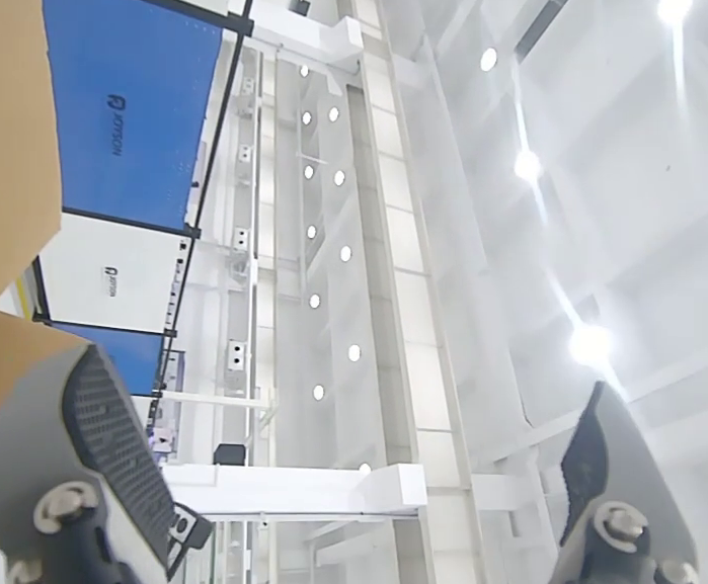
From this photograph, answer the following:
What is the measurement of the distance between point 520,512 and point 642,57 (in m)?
4.255

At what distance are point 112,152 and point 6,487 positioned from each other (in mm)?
3122

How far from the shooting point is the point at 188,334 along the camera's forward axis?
695.4cm

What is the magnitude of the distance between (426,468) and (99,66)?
14.474ft

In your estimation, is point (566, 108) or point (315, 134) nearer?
point (566, 108)

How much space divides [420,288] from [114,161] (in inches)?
149.41

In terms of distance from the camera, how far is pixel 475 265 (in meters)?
5.537

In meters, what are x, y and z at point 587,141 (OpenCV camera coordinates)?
(2.179, -1.398, 4.716)

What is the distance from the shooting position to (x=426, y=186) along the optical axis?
642.5 centimetres

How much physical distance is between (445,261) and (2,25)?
5.842 metres

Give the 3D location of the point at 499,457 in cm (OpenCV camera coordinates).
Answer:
(154.4, 174.4, 492.4)

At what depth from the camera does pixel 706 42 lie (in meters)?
3.854

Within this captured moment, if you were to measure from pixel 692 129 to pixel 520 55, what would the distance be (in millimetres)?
2236

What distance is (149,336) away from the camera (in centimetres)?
427.1

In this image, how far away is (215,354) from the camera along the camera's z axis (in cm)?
700.0

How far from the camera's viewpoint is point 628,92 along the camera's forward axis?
4377 mm

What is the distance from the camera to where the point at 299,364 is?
23.674 feet

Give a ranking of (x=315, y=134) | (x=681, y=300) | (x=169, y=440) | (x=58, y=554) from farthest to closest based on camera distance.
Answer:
1. (x=315, y=134)
2. (x=169, y=440)
3. (x=681, y=300)
4. (x=58, y=554)

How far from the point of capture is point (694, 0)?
13.001 ft

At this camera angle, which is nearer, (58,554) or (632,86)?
(58,554)

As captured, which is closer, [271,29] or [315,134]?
[271,29]

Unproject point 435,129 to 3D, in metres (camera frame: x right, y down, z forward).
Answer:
(1.014, -2.020, 6.384)

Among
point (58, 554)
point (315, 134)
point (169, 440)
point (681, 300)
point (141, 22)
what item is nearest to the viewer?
point (58, 554)
